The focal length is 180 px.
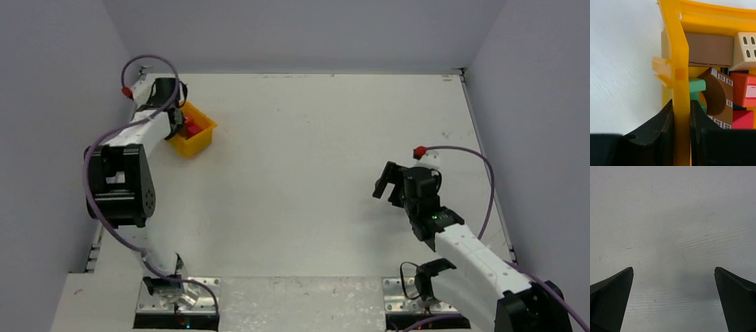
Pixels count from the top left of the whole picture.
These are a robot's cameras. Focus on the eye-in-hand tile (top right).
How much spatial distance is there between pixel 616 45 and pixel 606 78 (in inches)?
1.70

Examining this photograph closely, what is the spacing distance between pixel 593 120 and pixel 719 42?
0.598ft

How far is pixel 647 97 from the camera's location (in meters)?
0.234

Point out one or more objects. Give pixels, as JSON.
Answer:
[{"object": "red block", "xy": [743, 119]}, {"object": "brown arch block", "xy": [719, 97]}, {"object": "teal block", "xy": [698, 86]}, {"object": "brown flat block", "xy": [710, 48]}]

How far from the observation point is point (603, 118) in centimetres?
23.8

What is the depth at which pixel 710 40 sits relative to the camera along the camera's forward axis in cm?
18.1

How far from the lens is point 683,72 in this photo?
116 millimetres

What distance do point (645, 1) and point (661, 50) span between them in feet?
0.203

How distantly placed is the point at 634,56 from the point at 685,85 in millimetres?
130

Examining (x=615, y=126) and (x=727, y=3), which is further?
(x=615, y=126)

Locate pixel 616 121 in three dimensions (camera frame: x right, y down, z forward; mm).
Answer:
(-72, 50, 238)

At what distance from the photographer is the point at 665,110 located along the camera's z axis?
11.8 cm

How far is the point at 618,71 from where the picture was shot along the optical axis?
0.755ft

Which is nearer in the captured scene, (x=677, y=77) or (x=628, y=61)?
(x=677, y=77)

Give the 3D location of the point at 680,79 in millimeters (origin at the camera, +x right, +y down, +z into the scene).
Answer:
(5, -2, 115)

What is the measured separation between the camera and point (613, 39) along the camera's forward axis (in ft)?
0.740

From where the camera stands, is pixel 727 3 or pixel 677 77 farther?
pixel 727 3

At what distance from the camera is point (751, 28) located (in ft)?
0.584
